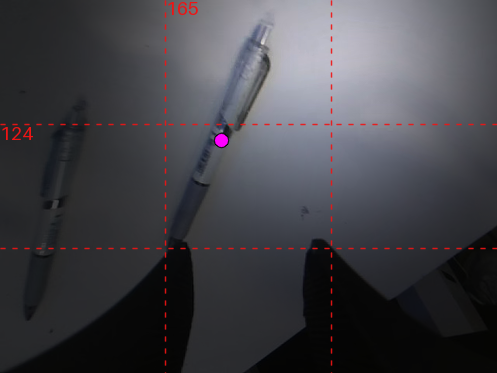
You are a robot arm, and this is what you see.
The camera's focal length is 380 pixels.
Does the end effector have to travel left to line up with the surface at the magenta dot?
yes
